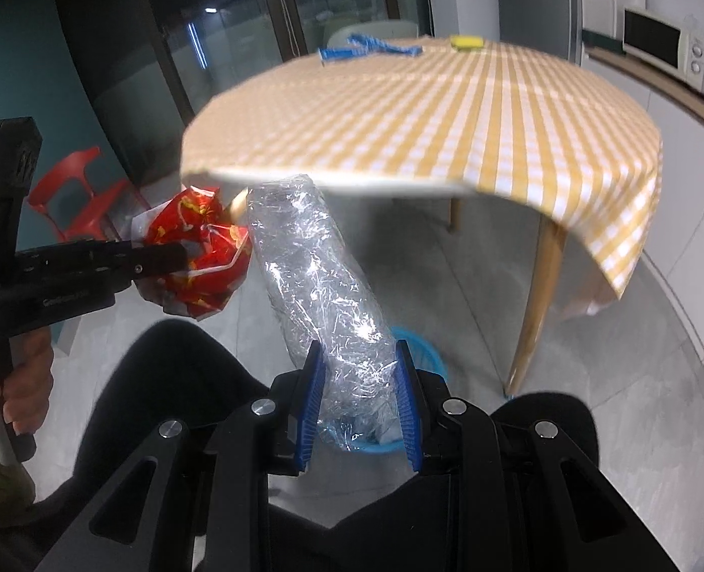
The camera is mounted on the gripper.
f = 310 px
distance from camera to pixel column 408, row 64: 40.4 centimeters
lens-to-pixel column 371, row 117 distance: 26.6 centimeters
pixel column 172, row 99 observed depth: 165.1 centimeters
